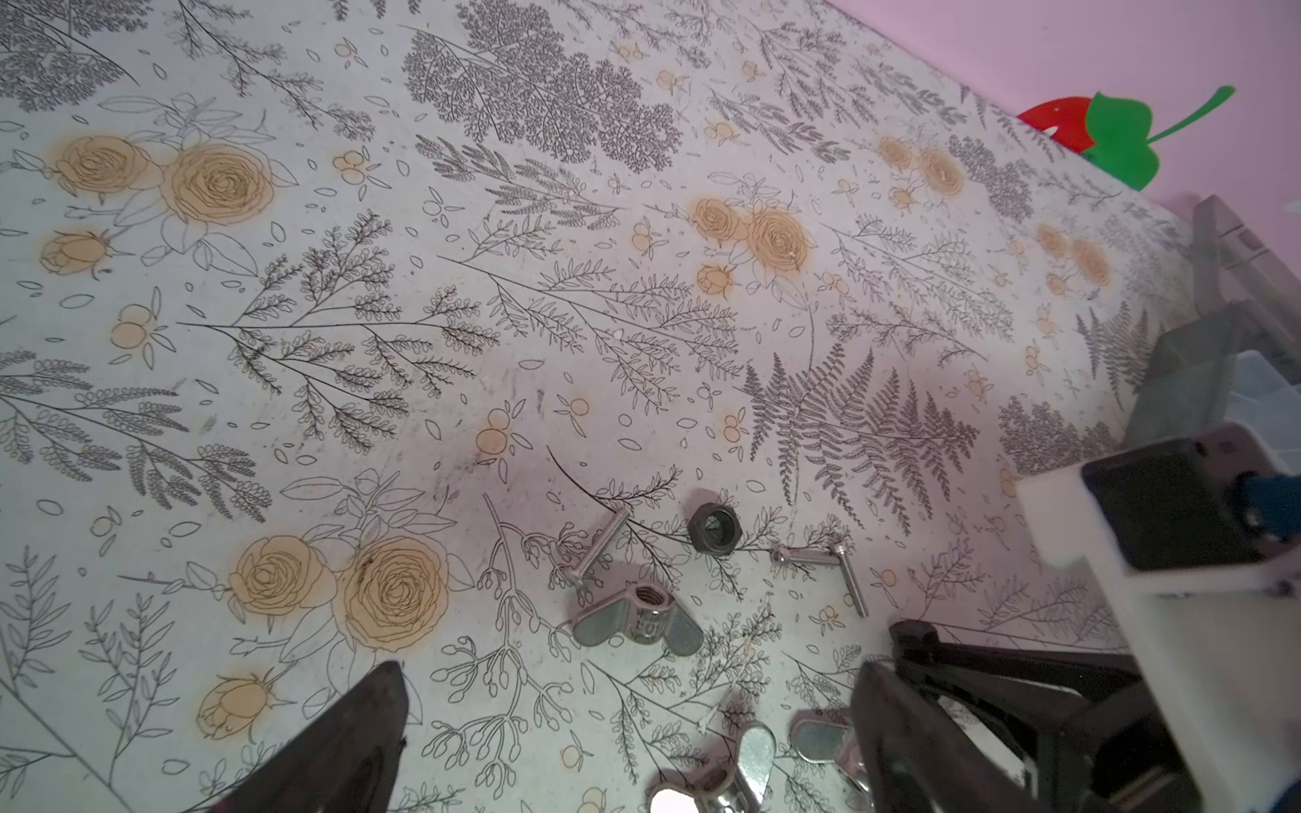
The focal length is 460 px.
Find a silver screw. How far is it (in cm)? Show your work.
Location: (571, 574)
Opposite edges: (566, 582), (630, 515)
Size in pixels = √((630 − 566)² + (582 − 515)²) = 93 px
Real size ≈ 3.8 cm
Depth = focal length × real size / size in pixels = 460 × 3.8 / 93 = 18.8 cm
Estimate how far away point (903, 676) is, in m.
0.209
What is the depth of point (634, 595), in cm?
18.1
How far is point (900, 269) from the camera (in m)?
0.300
